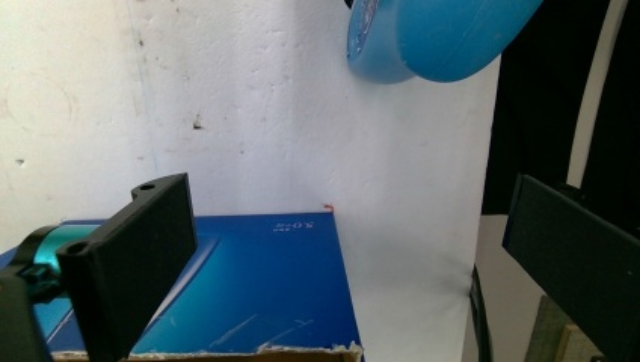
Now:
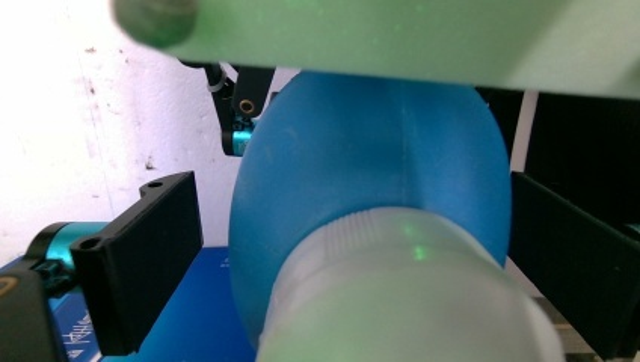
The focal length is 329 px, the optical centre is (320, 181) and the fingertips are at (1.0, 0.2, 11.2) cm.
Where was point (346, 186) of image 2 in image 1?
out of view
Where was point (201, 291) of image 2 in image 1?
[252, 252]
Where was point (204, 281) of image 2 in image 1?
[258, 243]
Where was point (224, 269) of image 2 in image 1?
[278, 232]
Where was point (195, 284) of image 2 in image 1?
[243, 245]
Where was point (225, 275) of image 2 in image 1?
[281, 237]
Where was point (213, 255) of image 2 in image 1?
[262, 222]
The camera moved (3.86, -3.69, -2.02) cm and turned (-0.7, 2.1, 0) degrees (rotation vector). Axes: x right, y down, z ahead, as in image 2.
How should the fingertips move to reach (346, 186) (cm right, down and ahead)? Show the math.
Same point in image 1: out of view, so can't triangulate
Estimated depth: about 6.3 cm
Right of the camera = (x - centre x) * depth / focal length = (346 - 320) * 6.3 / 329 = 0.5 cm
Down from the camera = (y - centre y) * depth / focal length = (186 - 181) * 6.3 / 329 = 0.1 cm
Offset = (right, down, depth) - fingertips = (0.5, 0.1, 6.3) - (1.0, 0.2, 11.2) = (-0.5, -0.1, -4.9) cm
Between the fingers? maybe
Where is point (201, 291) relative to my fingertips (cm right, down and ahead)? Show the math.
Same point in image 1: (252, 252)
Lens distortion: small
Corrected for the turn = (252, 252) rotated by (0.7, -2.1, 0) degrees = (240, 248)
Disparity in y = 248 - 291 = -43 px
Pixels from centre = 248 - 181 = 67 px
Depth = (focal length * move down - pixels from centre * move ahead) / disparity = (329 * (-3.69) - 67 * (-2.02)) / (-43) = (-1214.01 - (-135.34)) / (-43) = -1078.67 / (-43) = 25.1 cm
Right of the camera = (x - centre x) * depth / focal length = (201 - 320) * 25.1 / 329 = -9.1 cm
Down from the camera = (y - centre y) * depth / focal length = (291 - 181) * 25.1 / 329 = 8.4 cm
Offset = (right, down, depth) - fingertips = (-9.1, 8.4, 25.1) - (1.0, 0.2, 11.2) = (-10.1, 8.2, 13.9) cm
Between the fingers? no
